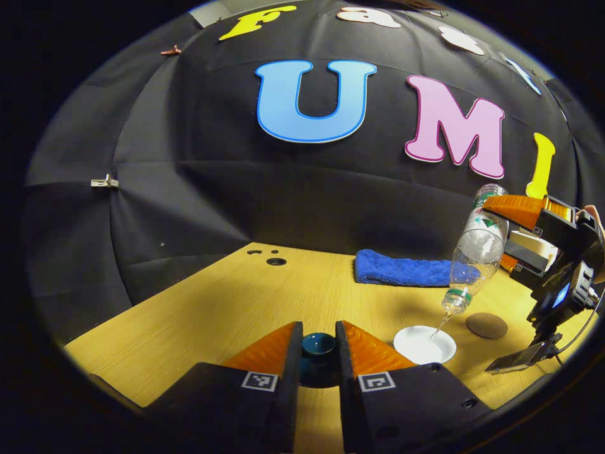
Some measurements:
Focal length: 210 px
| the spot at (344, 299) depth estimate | 36.8 centimetres |
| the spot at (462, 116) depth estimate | 33.9 centimetres |
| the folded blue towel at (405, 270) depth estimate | 48.1 centimetres |
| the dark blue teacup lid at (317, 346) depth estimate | 11.0 centimetres |
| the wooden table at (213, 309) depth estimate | 29.6 centimetres |
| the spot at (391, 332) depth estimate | 25.2 centimetres |
